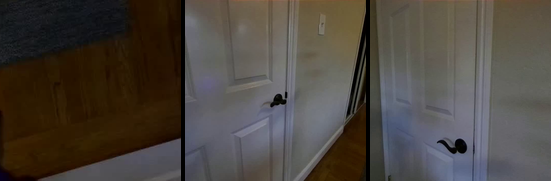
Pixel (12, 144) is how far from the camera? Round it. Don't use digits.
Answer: one hundred twenty-seven centimetres
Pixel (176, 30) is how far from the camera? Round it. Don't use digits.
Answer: one hundred forty centimetres
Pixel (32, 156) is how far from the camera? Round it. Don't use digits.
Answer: one hundred thirty centimetres
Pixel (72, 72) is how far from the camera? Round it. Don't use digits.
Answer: one hundred thirty centimetres
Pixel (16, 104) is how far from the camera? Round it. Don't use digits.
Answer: one hundred twenty-five centimetres
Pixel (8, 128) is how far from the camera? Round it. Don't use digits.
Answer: one hundred twenty-five centimetres
